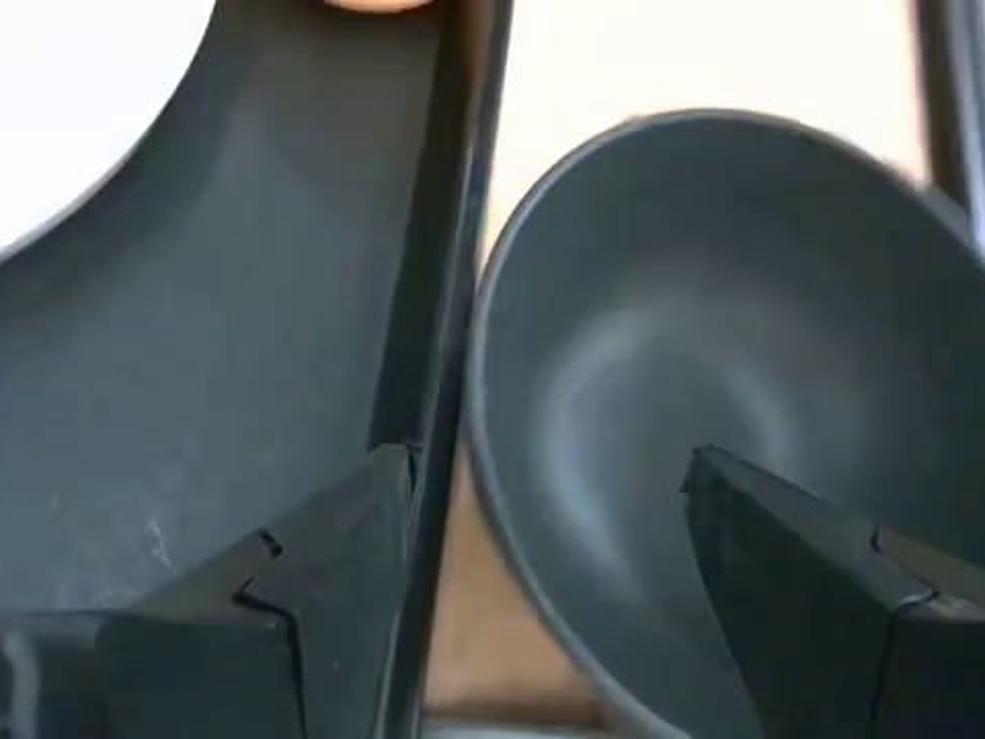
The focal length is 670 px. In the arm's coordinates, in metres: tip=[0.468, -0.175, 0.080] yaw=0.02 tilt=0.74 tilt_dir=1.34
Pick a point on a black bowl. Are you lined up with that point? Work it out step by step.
Black bowl: pixel (774, 411)
Where the gripper would land, going straight down: (467, 537)
Gap right in the picture ≈ 0.090 m
Gap up in the picture ≈ 0.037 m
Picture right, in the arm's axes = (cos(yaw), sin(yaw)) = (cos(0.02), sin(0.02)) = (1.000, 0.020)
Picture up, in the arm's axes = (-sin(yaw), cos(yaw)) = (-0.020, 1.000)
Move = gap right * picture right + gap up * picture up = 0.090 * (1.000, 0.020) + 0.037 * (-0.020, 1.000) = (0.089, 0.039) m
Target = tip + move = (0.468, -0.175) + (0.089, 0.039) = (0.557, -0.136) m
Distance to move = sqrt(0.089^2 + 0.039^2) = 0.097 m
Lined up (within 0.02 m)? 0.097 >= 0.02, so no
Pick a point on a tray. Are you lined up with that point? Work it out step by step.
Tray: pixel (156, 391)
Where the gripper would land, going straight down: (467, 537)
Gap right in the picture ≈ -0.087 m
Gap up in the picture ≈ 0.037 m
Picture right, in the arm's axes = (cos(yaw), sin(yaw)) = (cos(0.02), sin(0.02)) = (1.000, 0.020)
Picture up, in the arm's axes = (-sin(yaw), cos(yaw)) = (-0.020, 1.000)
Move = gap right * picture right + gap up * picture up = -0.087 * (1.000, 0.020) + 0.037 * (-0.020, 1.000) = (-0.088, 0.035) m
Target = tip + move = (0.468, -0.175) + (-0.088, 0.035) = (0.380, -0.140) m
Distance to move = sqrt((-0.088)^2 + 0.035^2) = 0.095 m
Lined up (within 0.02 m)? 0.095 >= 0.02, so no
